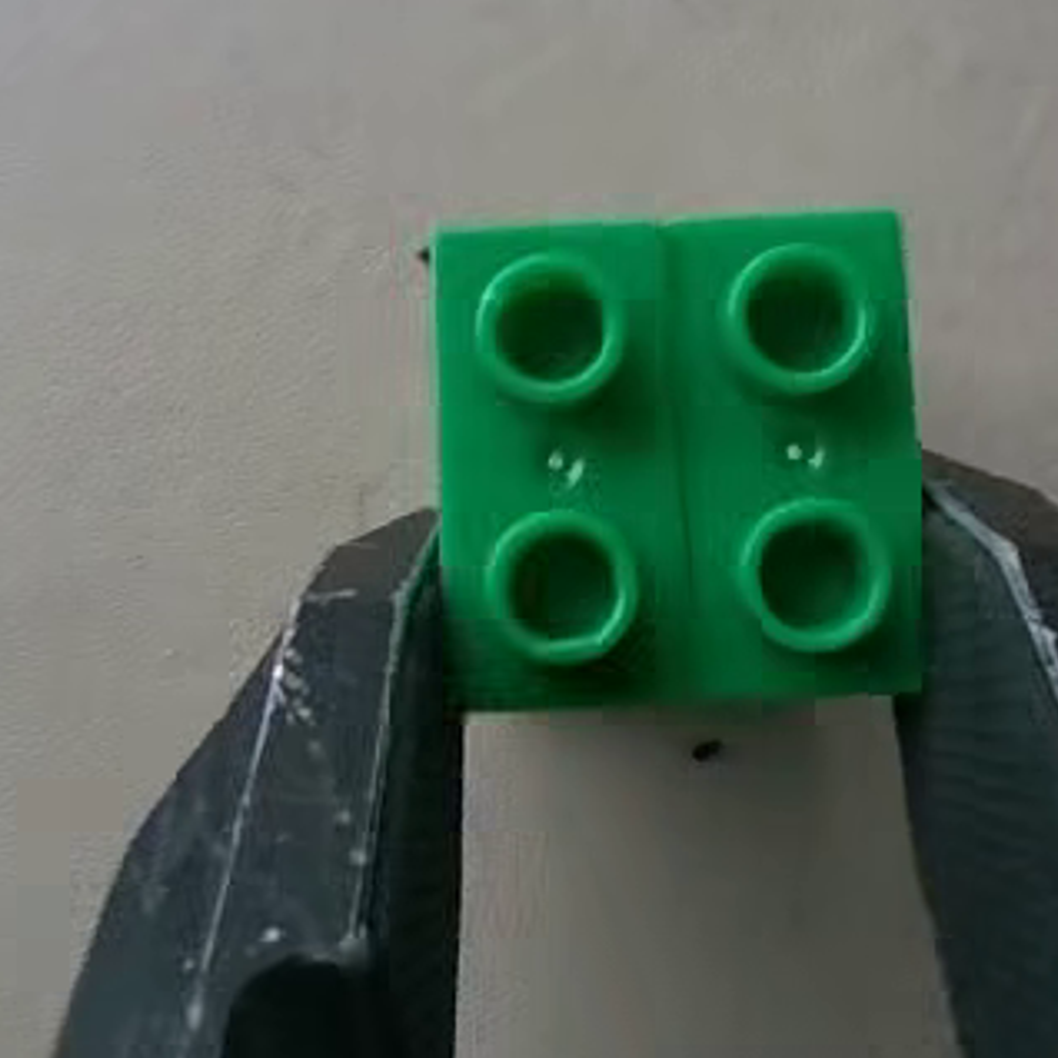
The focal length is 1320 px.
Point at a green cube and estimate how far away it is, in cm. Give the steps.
Position in the image: (677, 440)
Edges: (668, 227), (687, 699)
Size in pixels = √((687 - 668)² + (699 - 227)²) = 472 px
True size ≈ 3.4 cm
Distance = focal length · true size / size in pixels = 1320 · 3.4 / 472 = 9.5 cm
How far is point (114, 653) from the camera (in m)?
0.11
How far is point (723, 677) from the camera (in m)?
0.09
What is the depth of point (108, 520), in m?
0.11
